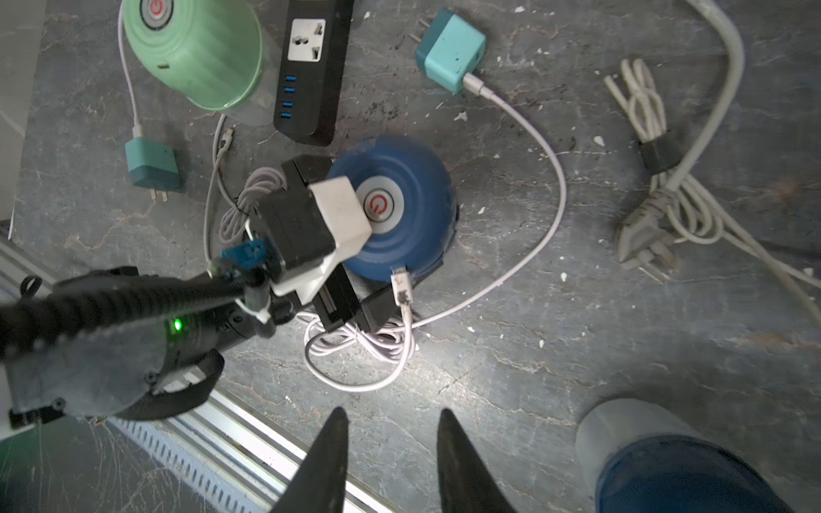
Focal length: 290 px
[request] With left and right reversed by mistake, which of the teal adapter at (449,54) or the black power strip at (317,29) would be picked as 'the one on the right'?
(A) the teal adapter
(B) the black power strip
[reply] (B) the black power strip
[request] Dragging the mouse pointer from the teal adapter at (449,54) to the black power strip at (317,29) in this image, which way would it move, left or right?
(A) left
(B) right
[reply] (A) left
